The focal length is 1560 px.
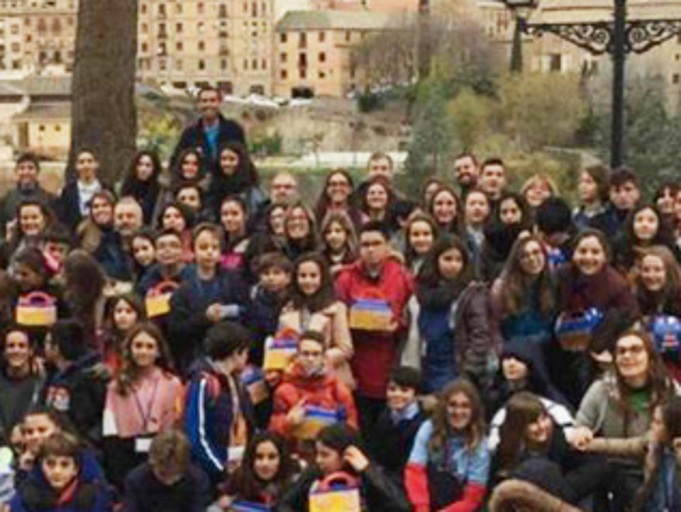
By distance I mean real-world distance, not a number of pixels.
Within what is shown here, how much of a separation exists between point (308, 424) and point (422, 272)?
1.21 meters

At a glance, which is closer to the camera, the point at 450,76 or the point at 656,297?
the point at 656,297

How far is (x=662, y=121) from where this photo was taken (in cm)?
4507

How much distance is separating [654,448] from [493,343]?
1.20 metres

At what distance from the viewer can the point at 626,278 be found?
24.0 ft

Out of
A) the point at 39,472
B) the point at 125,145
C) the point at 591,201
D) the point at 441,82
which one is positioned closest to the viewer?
the point at 39,472

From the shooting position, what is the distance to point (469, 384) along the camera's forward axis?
631 centimetres

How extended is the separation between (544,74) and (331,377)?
64.0m

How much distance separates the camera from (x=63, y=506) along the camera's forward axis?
5990 millimetres

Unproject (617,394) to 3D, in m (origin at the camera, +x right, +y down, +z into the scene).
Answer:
(1.13, 0.57, 6.53)

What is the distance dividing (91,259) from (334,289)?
1.29m

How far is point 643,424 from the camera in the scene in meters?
6.47

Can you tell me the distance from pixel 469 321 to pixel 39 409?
79.7 inches

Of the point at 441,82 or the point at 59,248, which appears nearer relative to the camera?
the point at 59,248

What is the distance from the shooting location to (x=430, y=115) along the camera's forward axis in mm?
55275

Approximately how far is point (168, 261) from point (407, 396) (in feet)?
5.04

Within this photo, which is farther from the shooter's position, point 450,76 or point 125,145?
point 450,76

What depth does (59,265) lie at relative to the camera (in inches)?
306

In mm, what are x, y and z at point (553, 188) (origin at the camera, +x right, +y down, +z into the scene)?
(1145, -364, 8657)

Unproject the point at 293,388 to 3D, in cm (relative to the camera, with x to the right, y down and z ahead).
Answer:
(-21, 57, 676)

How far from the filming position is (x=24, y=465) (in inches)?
239

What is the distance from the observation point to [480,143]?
63.4 metres

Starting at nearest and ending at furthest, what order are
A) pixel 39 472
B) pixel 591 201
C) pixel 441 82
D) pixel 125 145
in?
1. pixel 39 472
2. pixel 591 201
3. pixel 125 145
4. pixel 441 82
